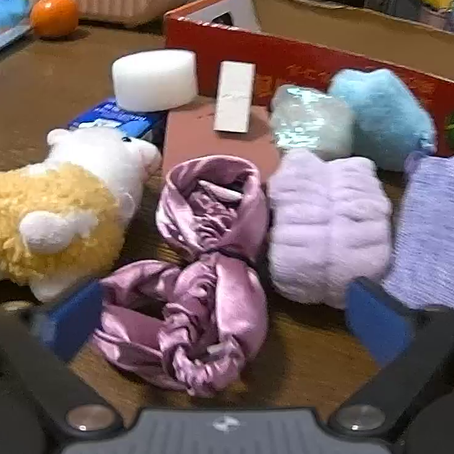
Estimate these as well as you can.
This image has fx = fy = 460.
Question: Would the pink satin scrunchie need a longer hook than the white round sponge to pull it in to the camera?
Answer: no

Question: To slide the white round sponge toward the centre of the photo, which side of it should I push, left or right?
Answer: left

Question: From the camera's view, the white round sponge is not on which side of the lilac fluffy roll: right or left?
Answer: right

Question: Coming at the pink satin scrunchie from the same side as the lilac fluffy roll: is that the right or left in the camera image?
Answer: right

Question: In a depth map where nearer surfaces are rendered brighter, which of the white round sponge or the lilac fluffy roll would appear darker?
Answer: the white round sponge

